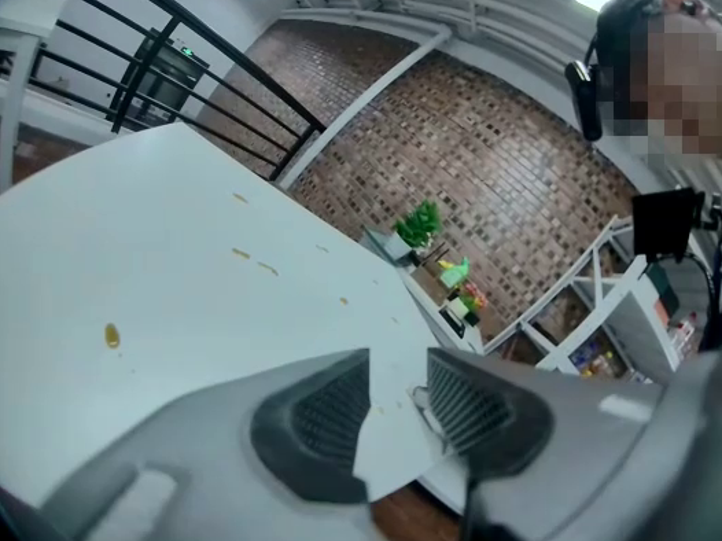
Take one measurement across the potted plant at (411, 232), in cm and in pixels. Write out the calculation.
True span ~ 25.5 cm
Edge pixels: (388, 252), (438, 212)
Span in the image = sqrt((438 - 388)**2 + (252 - 212)**2) = 64 px
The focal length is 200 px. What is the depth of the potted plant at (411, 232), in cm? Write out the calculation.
Distance from the camera = focal length * true span / span in the image = 200 * 25.5 / 64 = 79.7 cm
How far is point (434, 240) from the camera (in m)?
1.38
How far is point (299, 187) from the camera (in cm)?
182.7
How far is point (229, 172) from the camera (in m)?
0.34
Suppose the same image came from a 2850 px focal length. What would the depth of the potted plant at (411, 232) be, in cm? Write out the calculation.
Distance from the camera = focal length * true span / span in the image = 2850 * 25.5 / 64 = 1135.5 cm
